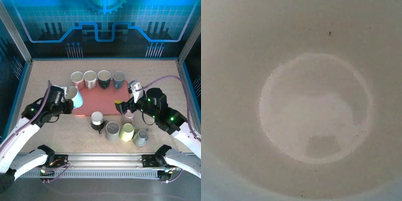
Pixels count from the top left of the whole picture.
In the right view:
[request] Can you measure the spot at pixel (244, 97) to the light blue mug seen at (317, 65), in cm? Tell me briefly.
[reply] About 3 centimetres apart.
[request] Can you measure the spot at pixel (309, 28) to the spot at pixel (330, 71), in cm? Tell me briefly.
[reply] About 2 centimetres apart.
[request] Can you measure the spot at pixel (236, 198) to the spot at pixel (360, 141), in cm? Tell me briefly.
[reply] About 8 centimetres apart.
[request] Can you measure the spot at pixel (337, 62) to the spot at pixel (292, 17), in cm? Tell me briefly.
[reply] About 3 centimetres apart.
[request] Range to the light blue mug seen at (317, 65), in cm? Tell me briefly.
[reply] 15 centimetres.
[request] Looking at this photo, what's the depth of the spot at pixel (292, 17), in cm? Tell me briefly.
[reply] The depth is 13 centimetres.
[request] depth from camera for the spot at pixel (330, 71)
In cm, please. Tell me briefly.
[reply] Around 15 centimetres.
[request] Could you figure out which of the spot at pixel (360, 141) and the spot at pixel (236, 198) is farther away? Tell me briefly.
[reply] the spot at pixel (360, 141)
